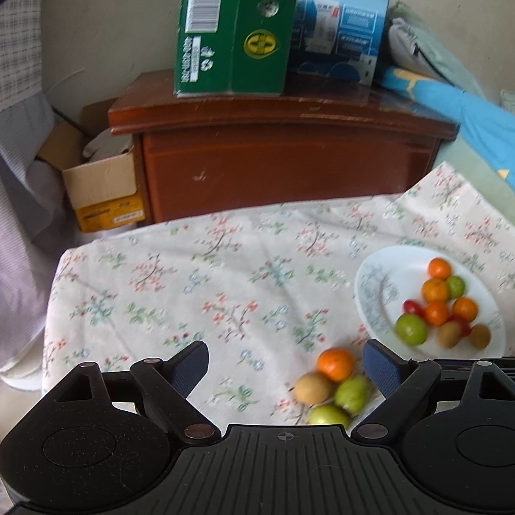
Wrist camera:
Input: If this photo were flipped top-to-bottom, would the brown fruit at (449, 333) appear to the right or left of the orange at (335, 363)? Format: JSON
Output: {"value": "right"}
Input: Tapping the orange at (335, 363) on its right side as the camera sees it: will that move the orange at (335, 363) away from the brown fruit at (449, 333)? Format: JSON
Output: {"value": "yes"}
